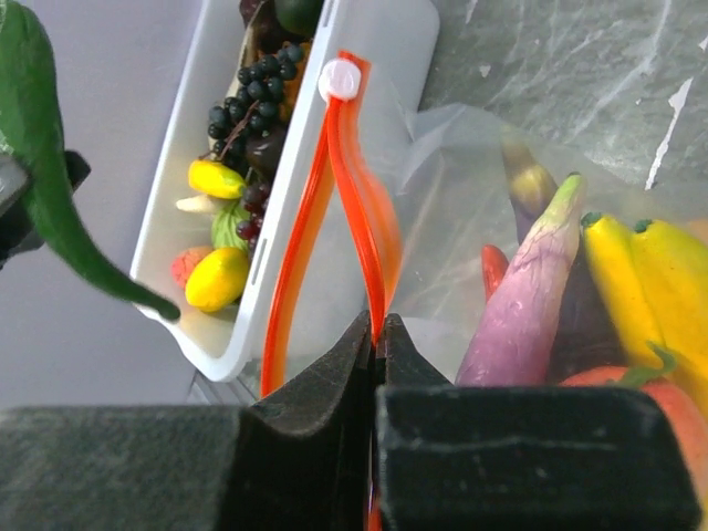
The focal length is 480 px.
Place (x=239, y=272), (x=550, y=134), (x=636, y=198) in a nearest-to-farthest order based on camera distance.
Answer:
(x=636, y=198) → (x=550, y=134) → (x=239, y=272)

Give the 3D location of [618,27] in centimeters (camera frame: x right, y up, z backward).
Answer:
(19.9, 18.0, -34.0)

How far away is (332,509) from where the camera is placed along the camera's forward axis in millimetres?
63

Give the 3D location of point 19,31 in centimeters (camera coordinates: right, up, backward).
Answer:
(-14.2, 10.0, -21.6)

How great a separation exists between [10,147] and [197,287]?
1.068ft

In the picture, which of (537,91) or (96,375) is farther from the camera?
(96,375)

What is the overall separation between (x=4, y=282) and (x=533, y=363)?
0.61m

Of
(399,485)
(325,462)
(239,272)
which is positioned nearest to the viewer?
(399,485)

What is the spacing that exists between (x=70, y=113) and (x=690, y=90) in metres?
0.61

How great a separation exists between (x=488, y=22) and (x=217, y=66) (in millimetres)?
347

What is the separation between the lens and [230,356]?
0.39 metres

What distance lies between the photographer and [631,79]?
0.33 meters

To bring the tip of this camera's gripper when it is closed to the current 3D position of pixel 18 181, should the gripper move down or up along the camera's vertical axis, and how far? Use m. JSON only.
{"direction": "up", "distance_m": 0.054}

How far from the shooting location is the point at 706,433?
182 millimetres

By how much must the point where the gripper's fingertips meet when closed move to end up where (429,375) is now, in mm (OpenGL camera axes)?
(7, -4, 55)

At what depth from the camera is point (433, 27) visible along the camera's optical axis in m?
0.47

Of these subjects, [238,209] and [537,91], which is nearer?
[537,91]

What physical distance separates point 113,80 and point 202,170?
0.17 meters

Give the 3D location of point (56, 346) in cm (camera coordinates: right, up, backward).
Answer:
(-37.6, -10.3, -64.3)

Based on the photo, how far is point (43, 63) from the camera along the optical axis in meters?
0.22

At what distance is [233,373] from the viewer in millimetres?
391

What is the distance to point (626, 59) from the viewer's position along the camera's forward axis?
33.2 centimetres

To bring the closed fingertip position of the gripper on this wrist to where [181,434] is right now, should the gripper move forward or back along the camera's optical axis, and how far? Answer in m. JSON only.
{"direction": "back", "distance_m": 0.114}

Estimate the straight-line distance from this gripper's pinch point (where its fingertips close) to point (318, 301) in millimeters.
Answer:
296

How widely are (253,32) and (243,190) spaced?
17.8 cm

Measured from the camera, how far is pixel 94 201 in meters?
0.62

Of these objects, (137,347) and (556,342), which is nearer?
(556,342)
